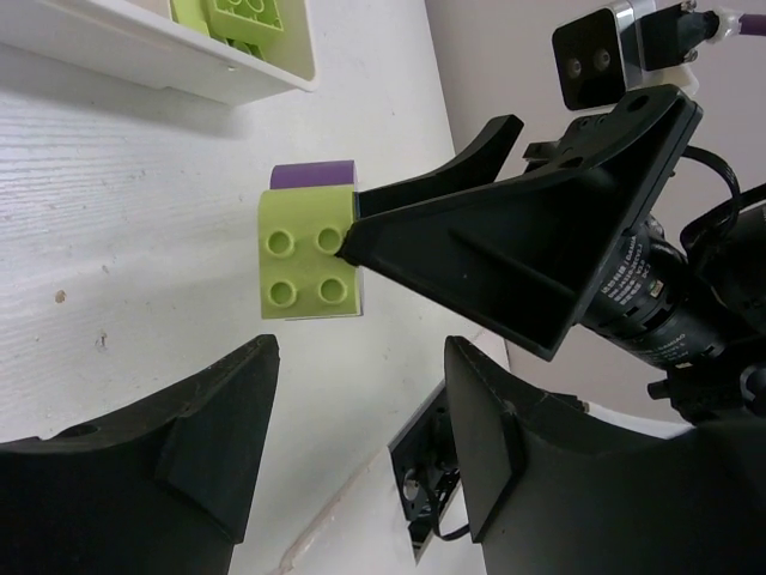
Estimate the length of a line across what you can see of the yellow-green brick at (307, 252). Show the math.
Real span ~ 4.4 cm
Opposite edges: (303, 188), (311, 316)
Span in the image = sqrt((311 - 303)**2 + (316 - 188)**2) = 128 px
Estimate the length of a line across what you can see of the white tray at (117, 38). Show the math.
Real span ~ 14.3 cm
Opposite edges: (37, 52), (312, 52)
Span in the image = 312 - 37 = 275 px
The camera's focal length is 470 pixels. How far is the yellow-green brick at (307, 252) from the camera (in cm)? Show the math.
Distance = focal length * real span / span in the image = 470 * 4.4 / 128 = 16.2 cm
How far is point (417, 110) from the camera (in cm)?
57.0
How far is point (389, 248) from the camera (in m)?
0.151
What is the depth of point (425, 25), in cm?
62.6
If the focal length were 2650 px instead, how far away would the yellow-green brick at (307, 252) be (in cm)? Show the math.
Distance = focal length * real span / span in the image = 2650 * 4.4 / 128 = 91.1 cm
